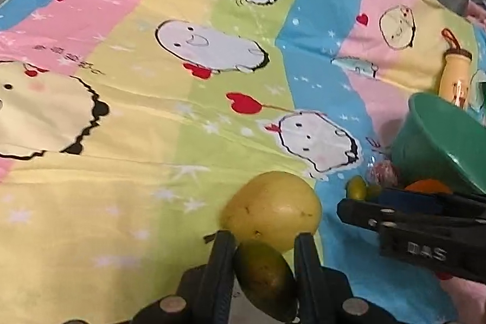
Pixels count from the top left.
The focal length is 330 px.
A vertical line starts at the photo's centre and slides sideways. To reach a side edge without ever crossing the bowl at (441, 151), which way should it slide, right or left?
left
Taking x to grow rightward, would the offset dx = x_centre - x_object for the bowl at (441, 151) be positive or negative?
negative
